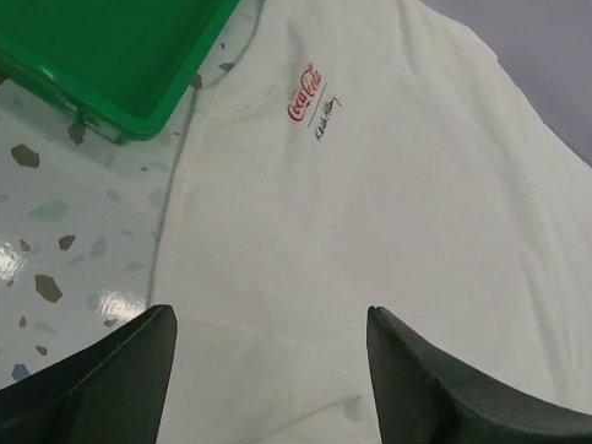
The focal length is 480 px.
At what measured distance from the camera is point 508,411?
71mm

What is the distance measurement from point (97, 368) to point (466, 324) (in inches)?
18.71

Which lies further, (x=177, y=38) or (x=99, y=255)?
(x=177, y=38)

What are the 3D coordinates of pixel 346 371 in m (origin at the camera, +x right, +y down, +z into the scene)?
(0.044, 0.131, 0.415)

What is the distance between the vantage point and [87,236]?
334 millimetres

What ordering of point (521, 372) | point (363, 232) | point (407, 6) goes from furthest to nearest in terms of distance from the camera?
point (407, 6) > point (521, 372) > point (363, 232)

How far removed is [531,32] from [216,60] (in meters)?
0.405

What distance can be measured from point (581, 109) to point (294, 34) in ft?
1.462

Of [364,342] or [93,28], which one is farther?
[364,342]

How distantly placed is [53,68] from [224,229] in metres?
0.166

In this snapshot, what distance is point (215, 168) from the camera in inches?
15.61

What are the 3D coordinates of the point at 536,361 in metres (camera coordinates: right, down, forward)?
(0.281, 0.163, 0.550)

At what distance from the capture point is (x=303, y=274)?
1.366 ft

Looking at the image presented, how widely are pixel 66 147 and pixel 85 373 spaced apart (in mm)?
292

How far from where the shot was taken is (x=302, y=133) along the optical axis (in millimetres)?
451

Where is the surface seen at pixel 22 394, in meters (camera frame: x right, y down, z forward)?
(-0.047, 0.029, 0.080)

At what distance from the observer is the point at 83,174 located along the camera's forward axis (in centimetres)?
34.2

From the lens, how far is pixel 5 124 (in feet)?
1.062

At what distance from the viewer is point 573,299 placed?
2.022 feet

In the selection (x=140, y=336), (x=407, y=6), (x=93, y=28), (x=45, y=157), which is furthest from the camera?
(x=407, y=6)

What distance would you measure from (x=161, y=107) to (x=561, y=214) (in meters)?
0.563

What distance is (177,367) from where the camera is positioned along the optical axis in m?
0.343

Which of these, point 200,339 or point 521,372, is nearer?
point 200,339
